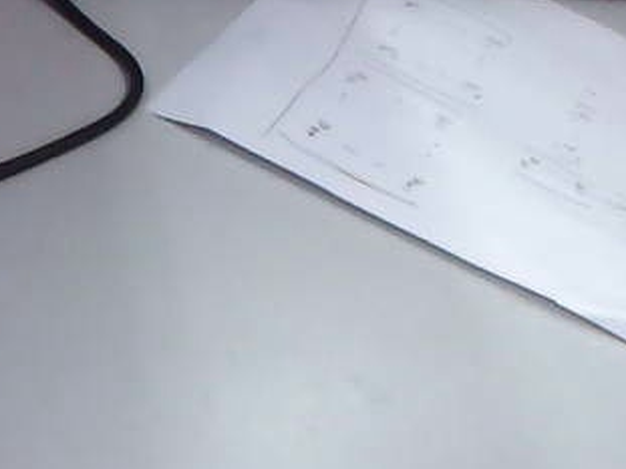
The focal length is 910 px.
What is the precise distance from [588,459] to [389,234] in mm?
92

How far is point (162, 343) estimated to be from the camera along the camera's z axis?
233mm

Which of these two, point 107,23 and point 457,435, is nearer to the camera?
point 457,435

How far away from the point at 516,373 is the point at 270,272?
0.250 ft

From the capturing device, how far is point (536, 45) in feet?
1.325

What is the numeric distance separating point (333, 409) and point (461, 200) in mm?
105

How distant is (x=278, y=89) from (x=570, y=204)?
11.1 cm

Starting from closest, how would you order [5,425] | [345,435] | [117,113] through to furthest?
[5,425] < [345,435] < [117,113]

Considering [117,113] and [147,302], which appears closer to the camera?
[147,302]

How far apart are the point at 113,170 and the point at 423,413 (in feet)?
0.378

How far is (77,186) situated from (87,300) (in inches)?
1.68

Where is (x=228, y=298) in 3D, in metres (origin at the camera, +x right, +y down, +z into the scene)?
(-0.023, 0.018, 0.250)

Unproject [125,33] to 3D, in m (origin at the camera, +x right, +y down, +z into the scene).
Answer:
(-0.063, -0.068, 0.324)

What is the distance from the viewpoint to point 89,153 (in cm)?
27.6

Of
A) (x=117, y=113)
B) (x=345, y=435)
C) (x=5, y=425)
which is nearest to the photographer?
(x=5, y=425)

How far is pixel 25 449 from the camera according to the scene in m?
0.203

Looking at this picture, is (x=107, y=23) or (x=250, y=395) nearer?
(x=250, y=395)

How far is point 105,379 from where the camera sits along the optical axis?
221 mm

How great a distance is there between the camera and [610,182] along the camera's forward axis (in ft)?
1.124

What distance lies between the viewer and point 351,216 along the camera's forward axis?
28.8 centimetres

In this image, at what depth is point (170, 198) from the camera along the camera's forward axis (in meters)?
0.272

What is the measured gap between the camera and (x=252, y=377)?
0.762 ft

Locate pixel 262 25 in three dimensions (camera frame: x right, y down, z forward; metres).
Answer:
(-0.018, -0.078, 0.351)
